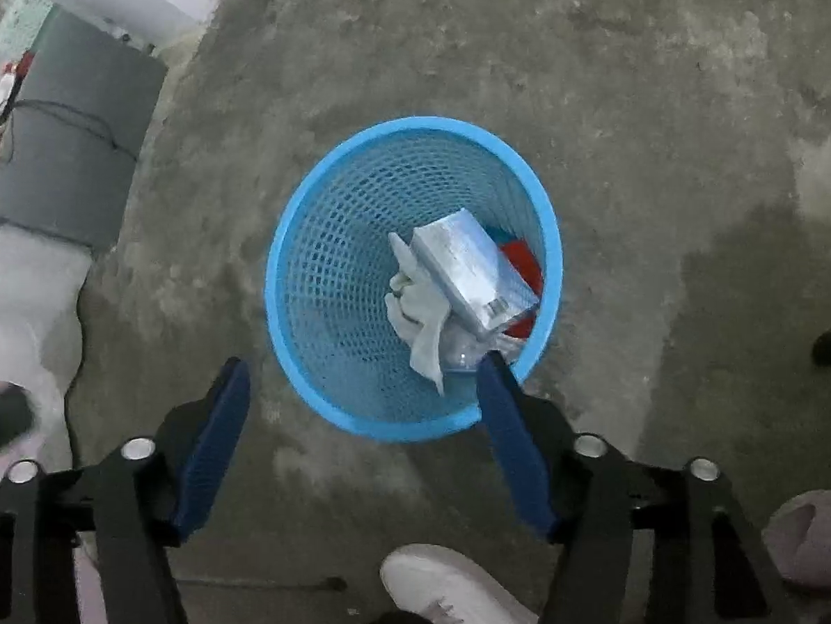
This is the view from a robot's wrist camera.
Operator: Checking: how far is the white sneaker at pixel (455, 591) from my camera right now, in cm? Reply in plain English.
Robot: The depth of the white sneaker at pixel (455, 591) is 37.0 cm.
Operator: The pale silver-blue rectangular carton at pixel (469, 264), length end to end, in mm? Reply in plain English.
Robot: In the real world, the longest dimension of the pale silver-blue rectangular carton at pixel (469, 264) is about 130 mm.
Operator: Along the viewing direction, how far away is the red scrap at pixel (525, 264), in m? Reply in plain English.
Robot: The range from the camera to the red scrap at pixel (525, 264) is 0.425 m.
